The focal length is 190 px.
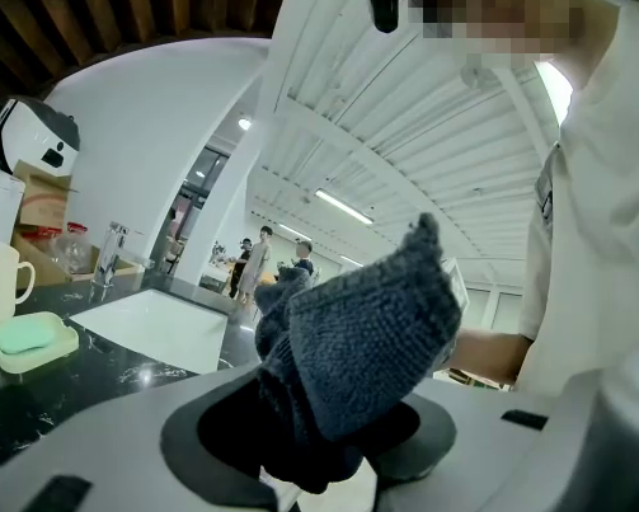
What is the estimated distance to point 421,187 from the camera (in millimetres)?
2502

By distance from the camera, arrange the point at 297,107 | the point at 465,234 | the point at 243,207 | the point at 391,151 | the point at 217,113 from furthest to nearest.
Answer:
the point at 243,207 → the point at 465,234 → the point at 391,151 → the point at 297,107 → the point at 217,113

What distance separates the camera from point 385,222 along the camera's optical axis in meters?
3.856

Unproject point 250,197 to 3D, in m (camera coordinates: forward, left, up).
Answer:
(4.050, 1.509, 1.319)

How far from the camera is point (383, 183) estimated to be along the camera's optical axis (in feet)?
9.005

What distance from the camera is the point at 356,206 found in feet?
12.174

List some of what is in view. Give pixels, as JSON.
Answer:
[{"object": "cloth", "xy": [358, 342]}]

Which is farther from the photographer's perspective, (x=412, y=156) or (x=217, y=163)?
(x=217, y=163)

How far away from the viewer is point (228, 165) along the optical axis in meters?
1.864

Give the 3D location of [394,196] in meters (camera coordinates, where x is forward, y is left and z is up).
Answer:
(2.924, -1.190, 0.956)

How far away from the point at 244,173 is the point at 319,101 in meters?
1.133

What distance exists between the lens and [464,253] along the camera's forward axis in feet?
10.516

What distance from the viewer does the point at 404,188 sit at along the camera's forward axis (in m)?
2.483

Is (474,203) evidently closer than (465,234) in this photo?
Yes

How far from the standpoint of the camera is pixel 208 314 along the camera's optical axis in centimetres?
57.8

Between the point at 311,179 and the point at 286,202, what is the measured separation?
3.138 feet

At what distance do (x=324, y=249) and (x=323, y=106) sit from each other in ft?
9.160

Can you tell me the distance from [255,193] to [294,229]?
118.2 centimetres
